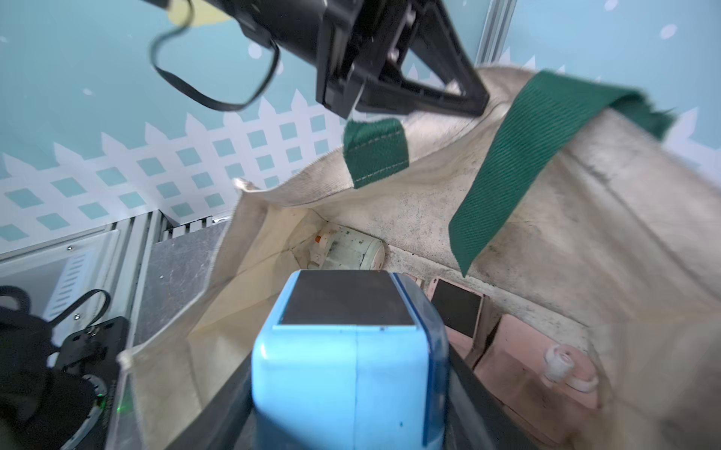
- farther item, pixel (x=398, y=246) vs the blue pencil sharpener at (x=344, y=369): Pixel (x=398, y=246)
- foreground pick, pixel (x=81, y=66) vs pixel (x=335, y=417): Pixel (x=335, y=417)
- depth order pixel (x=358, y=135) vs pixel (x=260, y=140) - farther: Pixel (x=260, y=140)
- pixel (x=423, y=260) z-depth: 31.8 cm
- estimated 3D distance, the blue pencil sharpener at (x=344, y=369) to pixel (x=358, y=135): 11.1 cm
